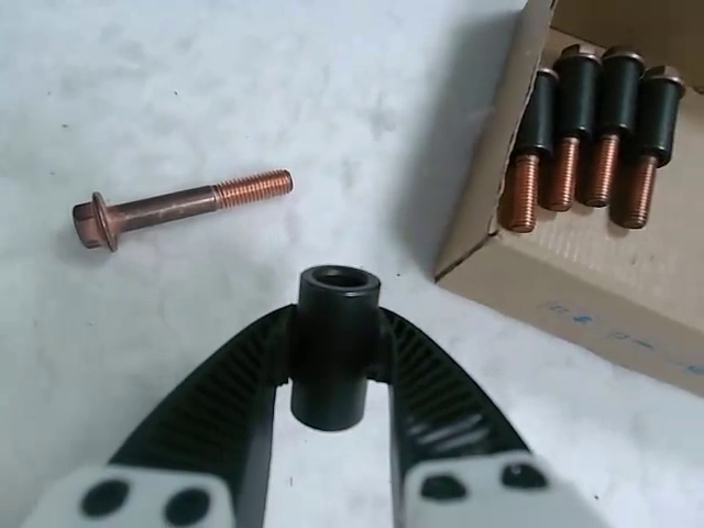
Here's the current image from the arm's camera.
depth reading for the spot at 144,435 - 9 cm.
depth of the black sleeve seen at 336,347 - 12 cm.
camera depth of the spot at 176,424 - 9 cm.
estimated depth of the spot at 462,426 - 9 cm.
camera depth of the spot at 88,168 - 19 cm.
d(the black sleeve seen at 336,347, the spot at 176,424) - 4 cm.
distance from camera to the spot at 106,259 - 18 cm.
